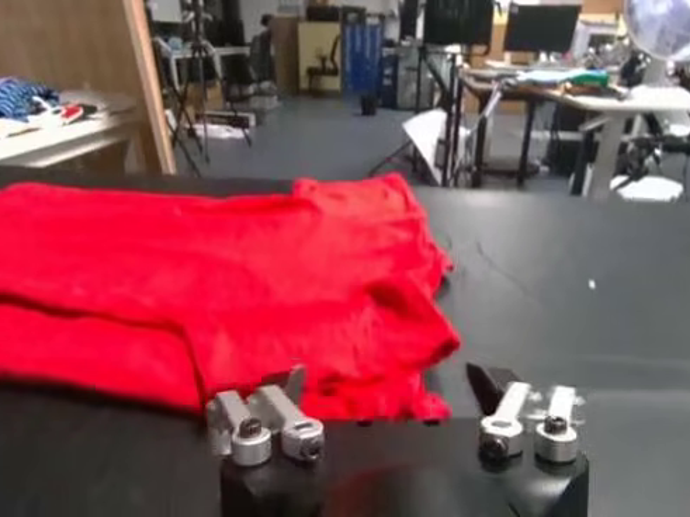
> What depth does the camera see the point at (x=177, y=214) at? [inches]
19.4 in
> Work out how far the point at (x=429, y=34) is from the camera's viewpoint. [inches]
80.8 in
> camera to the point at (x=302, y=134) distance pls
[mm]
4728 mm
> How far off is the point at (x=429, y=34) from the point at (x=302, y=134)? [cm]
280.5 cm
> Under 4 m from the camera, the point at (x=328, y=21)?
no
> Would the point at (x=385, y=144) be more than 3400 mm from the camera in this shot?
yes
